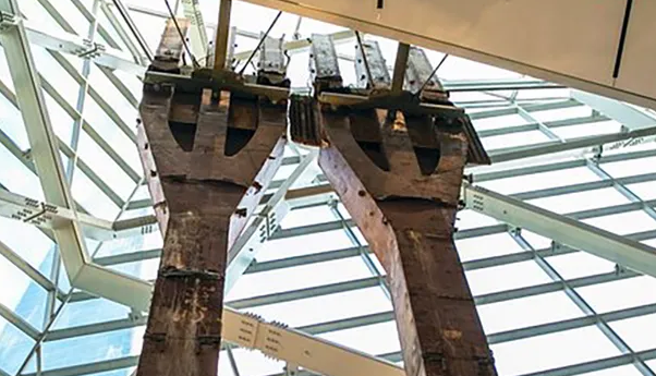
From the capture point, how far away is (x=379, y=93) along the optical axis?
6.77m

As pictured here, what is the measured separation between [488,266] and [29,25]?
9.05 m

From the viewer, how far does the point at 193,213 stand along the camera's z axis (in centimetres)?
520

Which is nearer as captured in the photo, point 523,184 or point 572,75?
point 572,75

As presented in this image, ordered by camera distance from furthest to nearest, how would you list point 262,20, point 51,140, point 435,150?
1. point 262,20
2. point 51,140
3. point 435,150

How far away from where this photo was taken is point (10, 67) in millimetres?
11372

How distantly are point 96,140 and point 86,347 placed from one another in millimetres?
5195

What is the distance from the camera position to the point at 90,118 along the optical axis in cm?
1594

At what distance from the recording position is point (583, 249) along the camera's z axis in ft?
37.3

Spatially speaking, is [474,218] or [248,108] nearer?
[248,108]

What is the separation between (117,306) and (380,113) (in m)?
7.90

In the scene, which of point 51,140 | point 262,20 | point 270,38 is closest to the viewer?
point 270,38

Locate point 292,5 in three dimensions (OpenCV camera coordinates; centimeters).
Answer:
(-31, -157, 660)

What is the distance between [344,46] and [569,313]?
10.2m

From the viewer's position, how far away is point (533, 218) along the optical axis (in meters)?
11.2

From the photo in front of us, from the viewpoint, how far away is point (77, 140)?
14.8 m

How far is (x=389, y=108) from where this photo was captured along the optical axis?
6.65 meters

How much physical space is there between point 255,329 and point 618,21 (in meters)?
4.67

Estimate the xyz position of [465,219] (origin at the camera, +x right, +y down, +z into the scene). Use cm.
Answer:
(269, 62, 1505)

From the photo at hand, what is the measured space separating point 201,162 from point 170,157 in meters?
0.23

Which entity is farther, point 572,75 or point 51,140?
point 51,140

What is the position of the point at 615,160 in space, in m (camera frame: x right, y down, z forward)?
(6.22, -0.59, 16.86)

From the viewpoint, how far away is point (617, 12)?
6750mm
